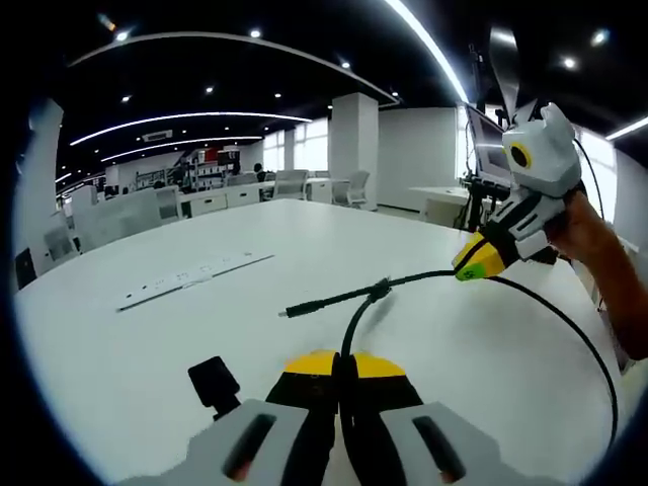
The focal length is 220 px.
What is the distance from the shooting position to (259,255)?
0.357m

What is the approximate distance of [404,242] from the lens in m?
0.430

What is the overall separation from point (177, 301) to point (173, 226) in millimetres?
558

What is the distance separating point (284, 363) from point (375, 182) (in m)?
4.612

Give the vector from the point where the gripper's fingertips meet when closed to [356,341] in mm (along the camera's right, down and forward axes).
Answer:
(18, 31, 52)

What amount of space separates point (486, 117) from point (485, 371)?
2.431 ft

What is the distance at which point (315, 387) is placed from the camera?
69mm

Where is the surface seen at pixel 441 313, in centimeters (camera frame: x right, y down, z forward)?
(11.3, 7.0, 20.8)

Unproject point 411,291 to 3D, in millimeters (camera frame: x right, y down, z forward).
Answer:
(91, 52, 255)

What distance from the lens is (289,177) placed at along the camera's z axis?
2.338 meters

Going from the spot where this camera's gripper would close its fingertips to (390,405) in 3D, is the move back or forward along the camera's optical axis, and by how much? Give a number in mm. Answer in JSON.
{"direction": "back", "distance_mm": 67}

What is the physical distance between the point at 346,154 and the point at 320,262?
4149 mm

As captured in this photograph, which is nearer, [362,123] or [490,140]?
[490,140]

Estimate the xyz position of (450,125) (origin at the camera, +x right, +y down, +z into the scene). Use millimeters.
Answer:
(2374, -2668, 3570)

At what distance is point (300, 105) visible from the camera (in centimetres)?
429.5

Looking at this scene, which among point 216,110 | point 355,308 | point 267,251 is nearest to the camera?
point 355,308

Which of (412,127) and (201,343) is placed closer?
(201,343)

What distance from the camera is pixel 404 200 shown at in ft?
15.528

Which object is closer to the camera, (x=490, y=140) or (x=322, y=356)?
(x=322, y=356)

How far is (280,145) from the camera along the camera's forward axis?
18.801ft

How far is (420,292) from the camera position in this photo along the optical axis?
25.1cm

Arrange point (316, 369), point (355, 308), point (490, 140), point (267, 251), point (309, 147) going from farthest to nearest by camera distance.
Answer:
1. point (309, 147)
2. point (490, 140)
3. point (267, 251)
4. point (355, 308)
5. point (316, 369)

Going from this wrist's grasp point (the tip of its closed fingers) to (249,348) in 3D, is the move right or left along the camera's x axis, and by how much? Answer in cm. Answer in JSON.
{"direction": "left", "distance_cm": 7.6}

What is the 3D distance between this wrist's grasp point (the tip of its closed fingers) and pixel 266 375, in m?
0.072

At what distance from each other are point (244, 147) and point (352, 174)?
4701 mm

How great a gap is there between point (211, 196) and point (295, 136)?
4841 mm

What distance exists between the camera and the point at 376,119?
395.4cm
